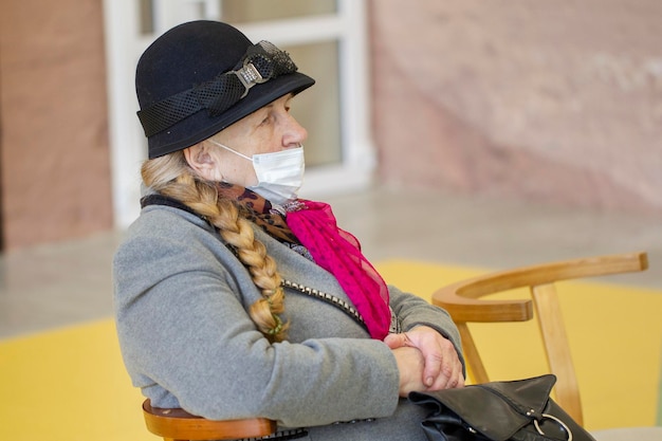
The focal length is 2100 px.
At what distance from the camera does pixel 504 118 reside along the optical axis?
43.5ft

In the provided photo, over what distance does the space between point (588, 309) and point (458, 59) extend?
513 cm

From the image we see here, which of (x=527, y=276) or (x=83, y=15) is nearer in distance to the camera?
(x=527, y=276)

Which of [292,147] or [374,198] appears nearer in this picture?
[292,147]

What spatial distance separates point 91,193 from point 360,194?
2432 mm

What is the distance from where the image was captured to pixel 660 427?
449cm

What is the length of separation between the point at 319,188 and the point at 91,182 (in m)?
2.16

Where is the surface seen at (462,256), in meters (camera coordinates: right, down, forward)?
(0.67, 0.18, 10.70)

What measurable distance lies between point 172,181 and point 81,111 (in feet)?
27.4

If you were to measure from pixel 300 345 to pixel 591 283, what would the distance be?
621 centimetres

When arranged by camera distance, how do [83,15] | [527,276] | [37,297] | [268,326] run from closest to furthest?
[268,326]
[527,276]
[37,297]
[83,15]

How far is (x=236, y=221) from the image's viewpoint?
3581mm

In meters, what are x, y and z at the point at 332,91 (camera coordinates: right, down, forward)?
(0.01, -0.87, 14.14)

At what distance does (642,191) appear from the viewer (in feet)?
40.1

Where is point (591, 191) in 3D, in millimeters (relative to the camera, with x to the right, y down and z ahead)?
(1567, -172, 12651)

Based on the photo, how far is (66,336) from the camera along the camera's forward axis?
8.56 m

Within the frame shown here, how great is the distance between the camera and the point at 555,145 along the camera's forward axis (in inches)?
506

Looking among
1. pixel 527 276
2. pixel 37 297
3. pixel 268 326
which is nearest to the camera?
pixel 268 326

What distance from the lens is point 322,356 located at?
3302 millimetres

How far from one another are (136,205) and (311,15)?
6.97 ft

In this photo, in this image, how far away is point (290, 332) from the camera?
355 cm

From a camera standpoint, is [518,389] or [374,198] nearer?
[518,389]

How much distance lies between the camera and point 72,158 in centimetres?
1193
